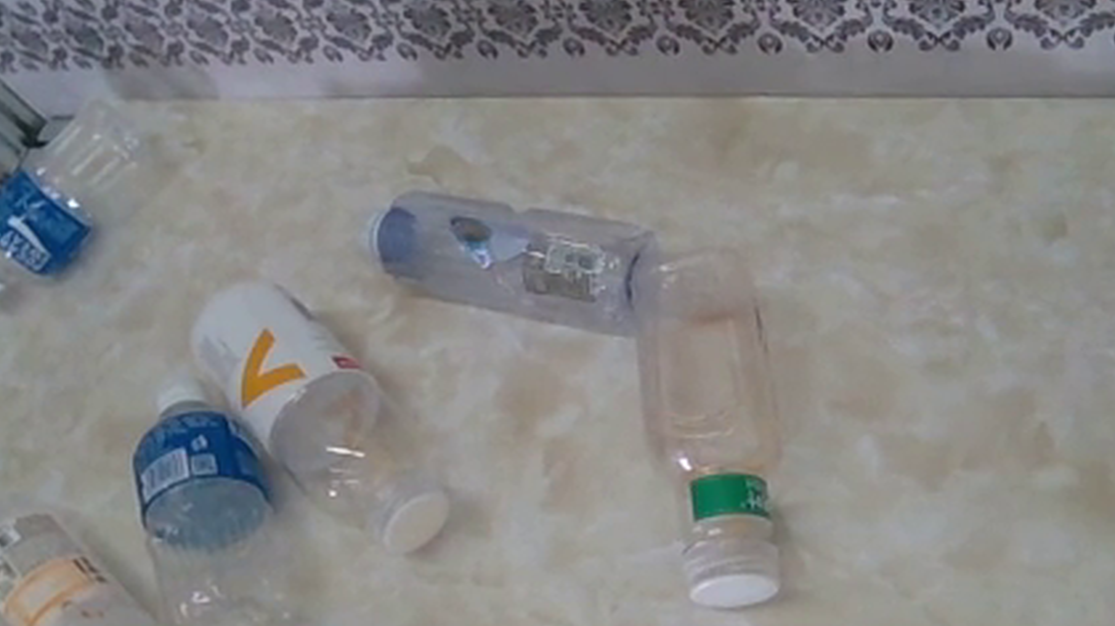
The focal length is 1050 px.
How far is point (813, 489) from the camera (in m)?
0.485
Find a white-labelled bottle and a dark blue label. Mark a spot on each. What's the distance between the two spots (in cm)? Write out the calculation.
White-labelled bottle: pixel (301, 391), depth ≈ 53.0 cm
Dark blue label: pixel (41, 234), depth ≈ 70.5 cm
Offset in the image plane ≈ 24.7 cm
Depth offset = 70.5 - 53.0 = 17.5 cm
Distance = sqrt(offset in the image plane^2 + depth offset^2) = sqrt(24.7^2 + 17.5^2) = 30.3 cm
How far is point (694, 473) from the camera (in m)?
0.470
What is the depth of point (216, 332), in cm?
56.5
